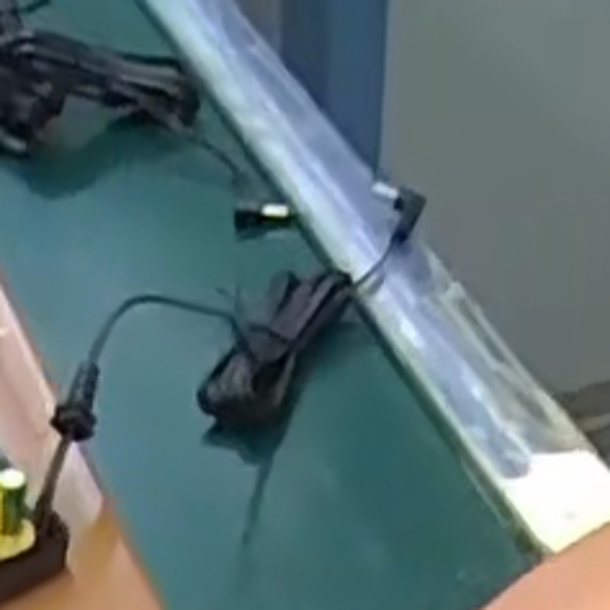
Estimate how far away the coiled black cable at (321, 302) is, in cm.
54.8
